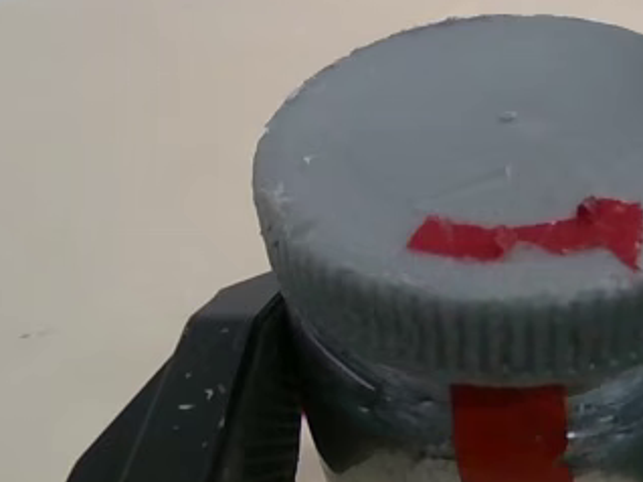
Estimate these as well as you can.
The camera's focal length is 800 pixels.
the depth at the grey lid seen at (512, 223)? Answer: The grey lid seen at (512, 223) sits about 0.061 m away.
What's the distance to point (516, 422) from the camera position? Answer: It's roughly 0.062 m from the lens.
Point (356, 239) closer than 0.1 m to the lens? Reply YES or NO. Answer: YES
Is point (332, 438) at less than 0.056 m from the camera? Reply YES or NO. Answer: NO
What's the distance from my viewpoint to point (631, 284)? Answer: It's about 0.055 m away.
